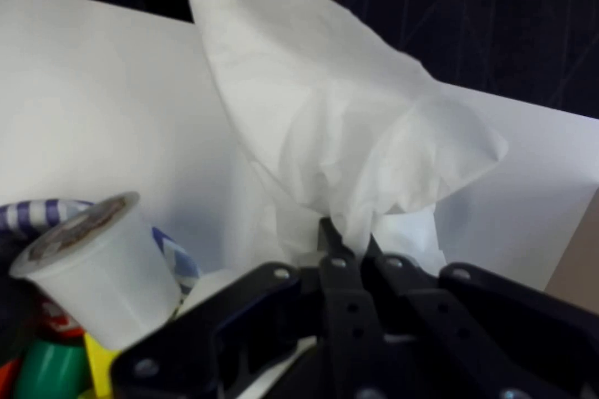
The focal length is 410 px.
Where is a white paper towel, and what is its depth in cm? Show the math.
Pixel: (364, 146)
Edge pixels: (238, 135), (498, 135)
Size in the image = 498 - 238 = 260 px
True size ≈ 10.2 cm
Distance from the camera = focal length · true size / size in the image = 410 · 10.2 / 260 = 16.1 cm
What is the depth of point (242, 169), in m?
0.218
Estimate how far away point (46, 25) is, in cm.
20.7
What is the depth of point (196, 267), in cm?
17.8
